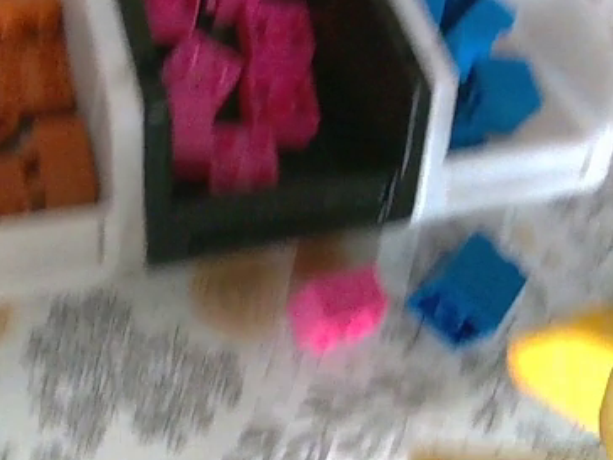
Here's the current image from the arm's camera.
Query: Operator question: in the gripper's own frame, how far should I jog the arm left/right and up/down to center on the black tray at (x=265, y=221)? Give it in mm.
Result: left: 1 millimetre, down: 63 millimetres
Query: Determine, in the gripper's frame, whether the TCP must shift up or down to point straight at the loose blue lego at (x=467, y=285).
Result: down
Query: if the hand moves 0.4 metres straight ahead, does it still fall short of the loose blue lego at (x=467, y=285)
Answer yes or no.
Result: no
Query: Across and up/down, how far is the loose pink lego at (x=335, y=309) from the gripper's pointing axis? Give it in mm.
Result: right: 27 millimetres, down: 94 millimetres
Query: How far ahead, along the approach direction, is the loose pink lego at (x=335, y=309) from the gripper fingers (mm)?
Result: around 139 millimetres
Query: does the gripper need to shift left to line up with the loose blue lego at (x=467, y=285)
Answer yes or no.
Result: no
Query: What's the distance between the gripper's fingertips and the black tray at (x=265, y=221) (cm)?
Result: around 16.8 centimetres
